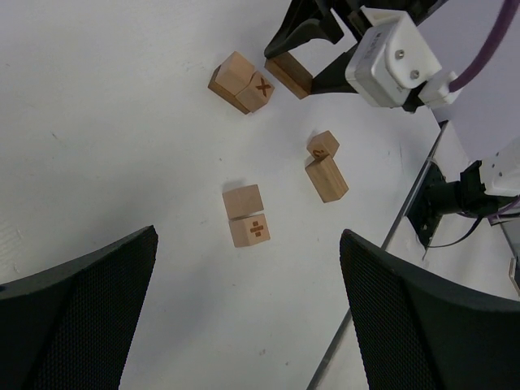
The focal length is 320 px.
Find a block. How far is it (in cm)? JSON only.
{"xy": [242, 202], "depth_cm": 34.4}
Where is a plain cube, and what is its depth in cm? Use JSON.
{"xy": [323, 145], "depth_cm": 44.5}
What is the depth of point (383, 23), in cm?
20.5
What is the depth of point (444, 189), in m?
0.617
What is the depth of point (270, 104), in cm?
43.6
